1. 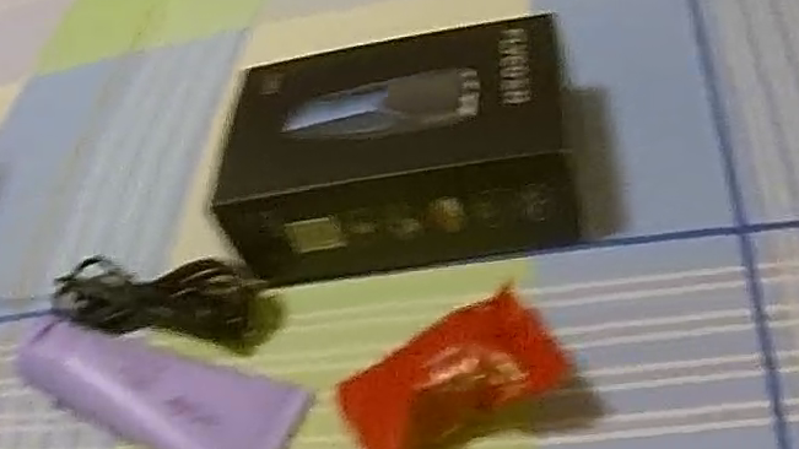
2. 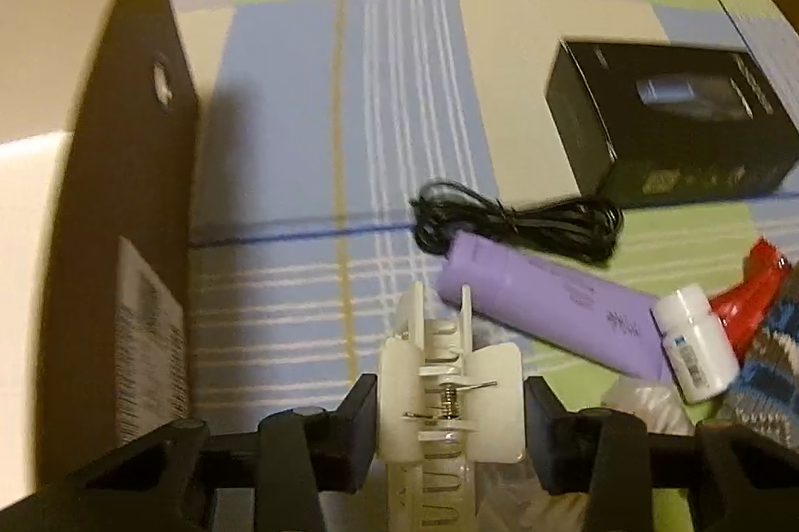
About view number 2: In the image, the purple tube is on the right.
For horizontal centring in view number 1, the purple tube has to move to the right.
